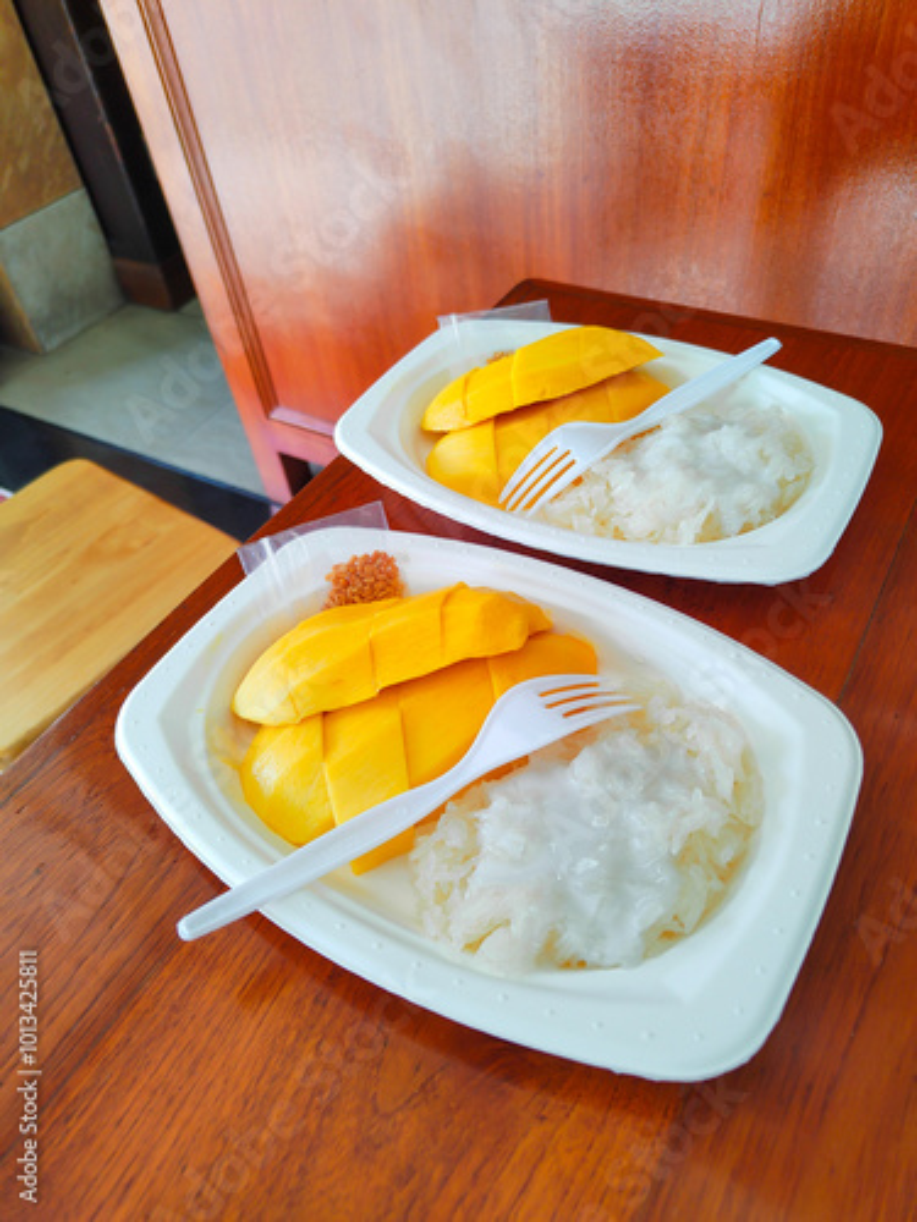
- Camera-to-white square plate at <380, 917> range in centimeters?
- 32.5 centimetres
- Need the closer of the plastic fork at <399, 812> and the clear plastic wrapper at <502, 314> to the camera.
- The plastic fork
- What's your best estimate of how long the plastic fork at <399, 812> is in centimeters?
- 14.4 centimetres
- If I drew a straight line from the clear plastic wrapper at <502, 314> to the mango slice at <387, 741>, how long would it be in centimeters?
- 26.7 centimetres
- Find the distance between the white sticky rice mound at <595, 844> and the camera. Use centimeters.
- 32.7 centimetres
